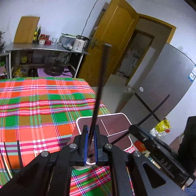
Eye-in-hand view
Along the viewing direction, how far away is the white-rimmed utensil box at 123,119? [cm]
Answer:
about 25.5cm
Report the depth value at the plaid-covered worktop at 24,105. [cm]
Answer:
about 26.8cm
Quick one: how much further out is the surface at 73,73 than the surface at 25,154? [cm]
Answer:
about 128.6cm
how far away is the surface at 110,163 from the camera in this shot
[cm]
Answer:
about 6.0cm
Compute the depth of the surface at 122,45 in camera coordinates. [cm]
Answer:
about 162.3cm
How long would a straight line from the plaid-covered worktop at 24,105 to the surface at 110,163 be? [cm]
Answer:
about 35.4cm
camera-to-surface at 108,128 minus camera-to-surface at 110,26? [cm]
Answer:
about -90.0cm
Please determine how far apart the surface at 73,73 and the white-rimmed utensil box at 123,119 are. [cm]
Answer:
about 136.6cm
